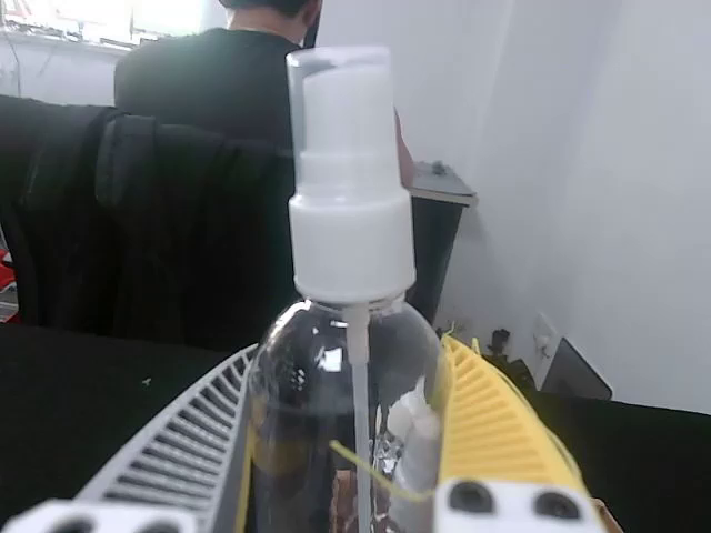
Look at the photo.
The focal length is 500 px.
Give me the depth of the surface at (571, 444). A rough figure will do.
about 43 centimeters
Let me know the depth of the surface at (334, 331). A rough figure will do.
about 10 centimeters
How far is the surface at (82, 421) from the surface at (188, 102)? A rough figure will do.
about 51 centimeters
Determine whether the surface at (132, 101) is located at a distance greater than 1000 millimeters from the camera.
no
